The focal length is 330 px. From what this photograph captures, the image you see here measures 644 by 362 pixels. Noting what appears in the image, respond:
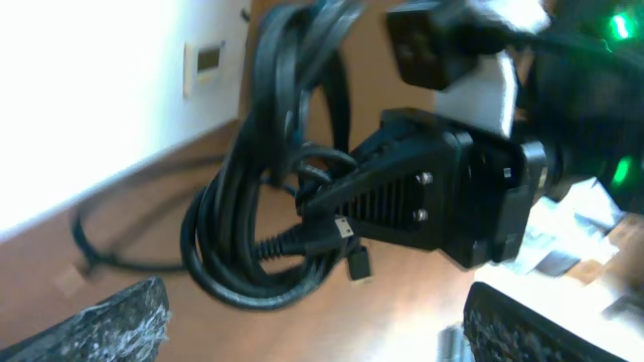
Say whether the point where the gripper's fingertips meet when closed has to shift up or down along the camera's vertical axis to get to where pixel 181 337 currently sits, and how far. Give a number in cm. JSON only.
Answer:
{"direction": "down", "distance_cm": 19.8}

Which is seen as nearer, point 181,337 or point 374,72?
point 181,337

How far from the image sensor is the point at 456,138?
0.542 ft

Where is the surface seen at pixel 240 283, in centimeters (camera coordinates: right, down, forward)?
(-4.0, 5.0, 16.2)

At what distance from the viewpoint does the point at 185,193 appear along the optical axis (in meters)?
0.719

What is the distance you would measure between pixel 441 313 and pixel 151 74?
2.503ft

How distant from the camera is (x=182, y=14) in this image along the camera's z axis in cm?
67.4

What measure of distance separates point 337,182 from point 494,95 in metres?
0.089

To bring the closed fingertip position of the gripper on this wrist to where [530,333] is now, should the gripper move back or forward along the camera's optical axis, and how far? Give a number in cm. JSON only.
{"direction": "back", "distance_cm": 2.7}

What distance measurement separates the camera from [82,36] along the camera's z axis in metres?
0.515

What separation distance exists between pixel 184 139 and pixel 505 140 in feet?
2.747

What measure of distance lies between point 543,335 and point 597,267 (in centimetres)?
290.9

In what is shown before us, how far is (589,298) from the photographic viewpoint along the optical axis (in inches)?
86.64

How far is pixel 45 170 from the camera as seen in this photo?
1.824 feet

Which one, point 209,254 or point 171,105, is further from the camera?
point 171,105

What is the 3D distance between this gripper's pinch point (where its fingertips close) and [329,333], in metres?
0.508

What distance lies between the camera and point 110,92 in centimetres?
60.1

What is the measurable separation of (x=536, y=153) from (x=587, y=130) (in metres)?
0.076

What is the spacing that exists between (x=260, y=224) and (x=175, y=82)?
0.376 m

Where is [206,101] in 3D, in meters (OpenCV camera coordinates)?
(-0.308, -0.215, 0.868)

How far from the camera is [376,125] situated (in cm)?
88.5

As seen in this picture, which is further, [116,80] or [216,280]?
[116,80]

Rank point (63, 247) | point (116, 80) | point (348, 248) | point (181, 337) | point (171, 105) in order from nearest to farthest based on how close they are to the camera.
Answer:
point (348, 248)
point (181, 337)
point (63, 247)
point (116, 80)
point (171, 105)

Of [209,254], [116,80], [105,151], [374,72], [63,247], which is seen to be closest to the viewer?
[209,254]

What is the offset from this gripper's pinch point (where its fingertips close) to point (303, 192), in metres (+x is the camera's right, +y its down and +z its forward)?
(-0.009, -0.028, 0.074)

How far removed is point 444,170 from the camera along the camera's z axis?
163 mm

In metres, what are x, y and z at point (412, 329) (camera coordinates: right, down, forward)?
(0.166, 0.273, 0.601)
